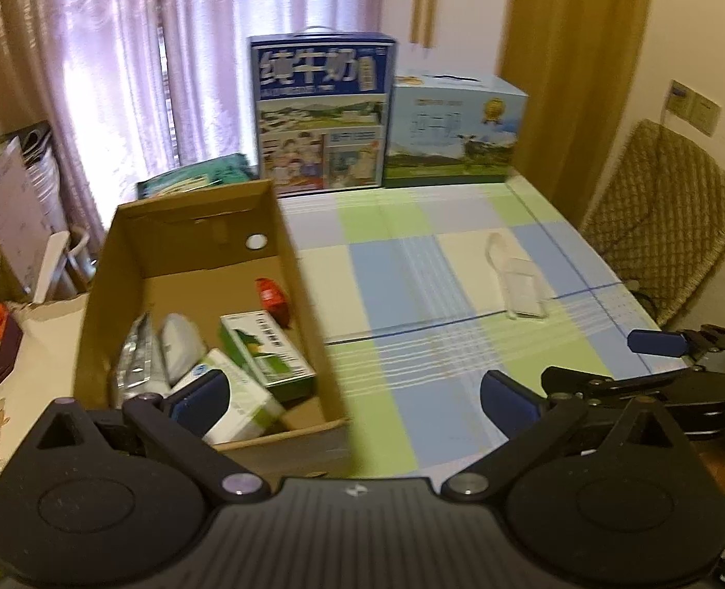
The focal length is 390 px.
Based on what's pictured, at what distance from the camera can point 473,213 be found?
669 millimetres

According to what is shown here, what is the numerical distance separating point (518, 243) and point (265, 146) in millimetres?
454

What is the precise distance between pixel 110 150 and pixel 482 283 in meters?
1.54

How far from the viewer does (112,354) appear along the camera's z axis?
336mm

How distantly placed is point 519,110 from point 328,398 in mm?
635

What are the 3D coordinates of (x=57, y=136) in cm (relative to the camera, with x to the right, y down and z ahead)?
(-121.2, -61.5, 107.1)

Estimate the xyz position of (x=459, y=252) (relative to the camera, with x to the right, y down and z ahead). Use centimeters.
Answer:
(15.3, -6.5, 59.0)

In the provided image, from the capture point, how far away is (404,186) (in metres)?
0.71

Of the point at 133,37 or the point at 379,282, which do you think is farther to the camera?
the point at 133,37

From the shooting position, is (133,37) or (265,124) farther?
(133,37)

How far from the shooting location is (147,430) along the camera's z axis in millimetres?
74

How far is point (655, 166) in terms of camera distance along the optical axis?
76.6cm

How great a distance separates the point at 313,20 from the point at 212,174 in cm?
101.7

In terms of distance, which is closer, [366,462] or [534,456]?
[534,456]

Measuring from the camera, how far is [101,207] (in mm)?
1394

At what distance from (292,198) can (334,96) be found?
198 mm

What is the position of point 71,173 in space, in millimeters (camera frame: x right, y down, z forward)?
(-1201, -486, 1197)

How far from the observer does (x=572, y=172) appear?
993mm

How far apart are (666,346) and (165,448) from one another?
0.31 metres

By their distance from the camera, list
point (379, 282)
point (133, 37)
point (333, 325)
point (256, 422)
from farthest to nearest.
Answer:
point (133, 37)
point (379, 282)
point (333, 325)
point (256, 422)

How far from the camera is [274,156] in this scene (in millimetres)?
597

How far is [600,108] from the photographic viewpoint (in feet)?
2.78

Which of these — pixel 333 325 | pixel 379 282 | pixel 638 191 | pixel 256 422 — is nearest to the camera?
pixel 256 422
